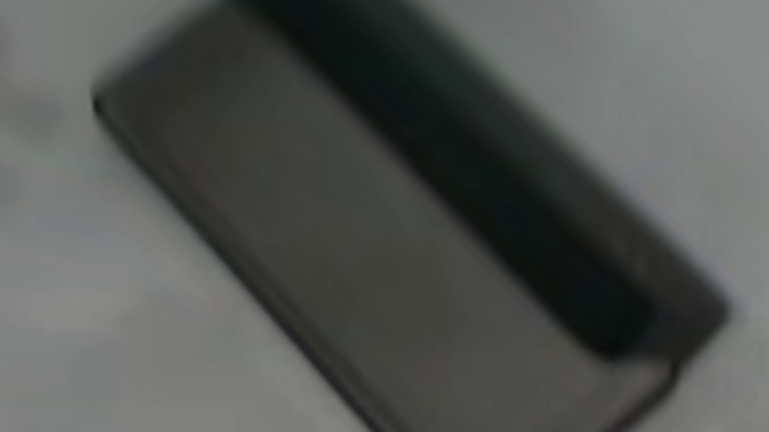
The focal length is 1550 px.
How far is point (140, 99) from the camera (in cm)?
43.8
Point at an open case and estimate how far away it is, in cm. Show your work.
Pixel: (402, 284)
Edge pixels: (251, 291), (480, 62)
Apparent size = √((480 − 251)² + (291 − 62)²) = 324 px
Real size ≈ 8.7 cm
Distance = focal length × real size / apparent size = 1550 × 8.7 / 324 = 41.6 cm
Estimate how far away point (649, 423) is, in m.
0.379
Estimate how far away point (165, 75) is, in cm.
43.9
